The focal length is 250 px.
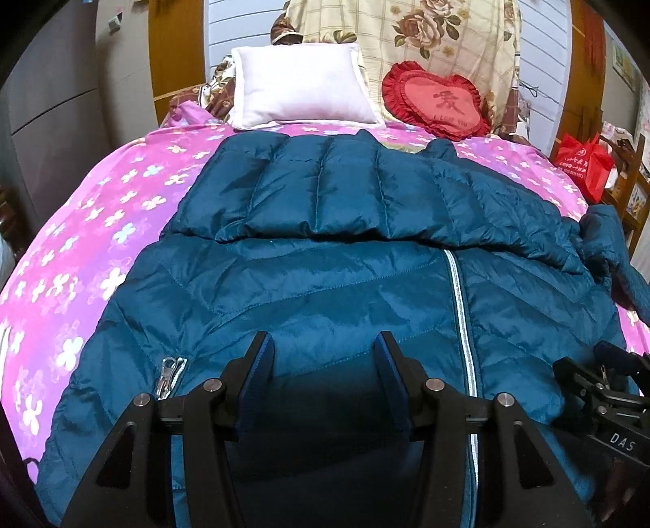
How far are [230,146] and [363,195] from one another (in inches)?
6.75

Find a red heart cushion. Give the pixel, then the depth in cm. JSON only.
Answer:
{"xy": [439, 102], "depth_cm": 67.9}

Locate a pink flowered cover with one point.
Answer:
(102,228)

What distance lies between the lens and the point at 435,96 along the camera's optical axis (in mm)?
678

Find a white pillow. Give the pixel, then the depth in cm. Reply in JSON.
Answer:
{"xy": [301, 89], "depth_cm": 53.2}

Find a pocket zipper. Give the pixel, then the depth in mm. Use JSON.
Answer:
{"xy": [169, 372], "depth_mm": 115}

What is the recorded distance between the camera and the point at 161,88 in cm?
77.5

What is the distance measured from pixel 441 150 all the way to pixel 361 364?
377 millimetres

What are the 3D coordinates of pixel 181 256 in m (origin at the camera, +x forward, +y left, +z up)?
(0.170, 0.111, 0.012)

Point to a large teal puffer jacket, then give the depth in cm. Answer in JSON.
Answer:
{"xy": [325, 280], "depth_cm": 16.3}

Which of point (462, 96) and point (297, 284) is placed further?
point (462, 96)

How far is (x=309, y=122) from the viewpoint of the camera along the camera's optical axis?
56.6cm

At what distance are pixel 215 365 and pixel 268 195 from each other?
0.147 metres

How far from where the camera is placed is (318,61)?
0.541 m

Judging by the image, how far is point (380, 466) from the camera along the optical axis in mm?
84

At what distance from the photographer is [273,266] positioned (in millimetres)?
169

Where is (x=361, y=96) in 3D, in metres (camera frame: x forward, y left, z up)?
(0.584, -0.104, 0.505)

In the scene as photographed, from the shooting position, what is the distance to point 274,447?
0.091 m

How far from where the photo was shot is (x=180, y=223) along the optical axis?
0.610ft

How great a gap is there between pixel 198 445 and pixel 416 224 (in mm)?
197

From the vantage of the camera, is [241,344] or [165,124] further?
[165,124]

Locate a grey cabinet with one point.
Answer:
(49, 102)
